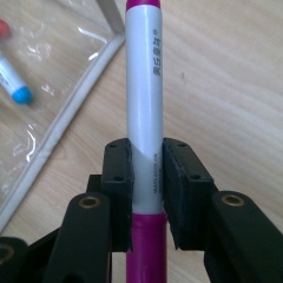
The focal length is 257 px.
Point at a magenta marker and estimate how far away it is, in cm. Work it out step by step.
Location: (143, 118)
Edge pixels: (130, 141), (162, 141)
Size in the image = 162 − 130 = 32 px
True size ≈ 1.2 cm
Distance from the camera = focal length × true size ÷ size in the image = 257 × 1.2 ÷ 32 = 9.6 cm
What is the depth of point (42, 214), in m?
0.190
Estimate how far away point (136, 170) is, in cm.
9.5
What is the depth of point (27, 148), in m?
0.199
